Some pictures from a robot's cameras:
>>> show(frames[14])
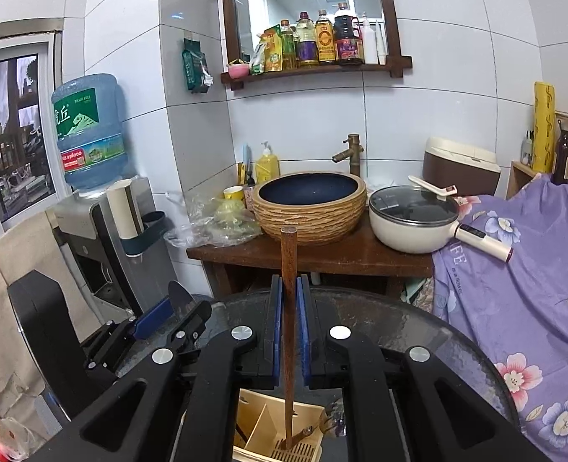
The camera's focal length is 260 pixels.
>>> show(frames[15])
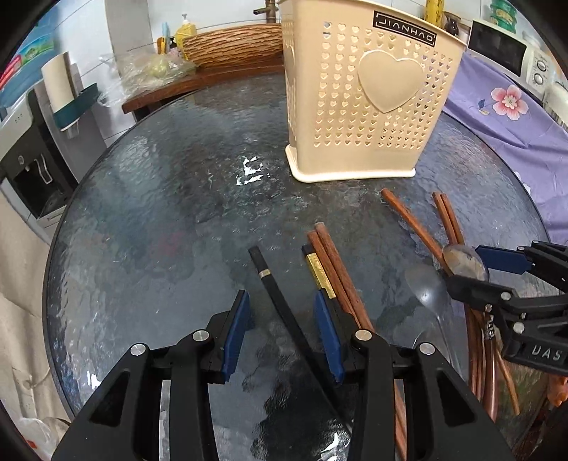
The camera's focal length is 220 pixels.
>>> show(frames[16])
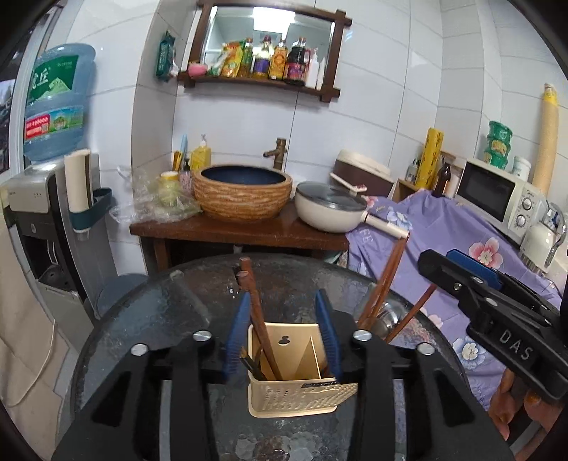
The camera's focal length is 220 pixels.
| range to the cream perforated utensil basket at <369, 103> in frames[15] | 12.6 centimeters |
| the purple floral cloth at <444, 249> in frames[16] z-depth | 72.3 centimeters |
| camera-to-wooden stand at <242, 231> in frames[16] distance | 70.8 centimeters |
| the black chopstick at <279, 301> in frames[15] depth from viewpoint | 13.0 centimeters |
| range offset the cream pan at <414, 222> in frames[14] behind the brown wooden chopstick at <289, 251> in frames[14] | 48.2 centimeters |
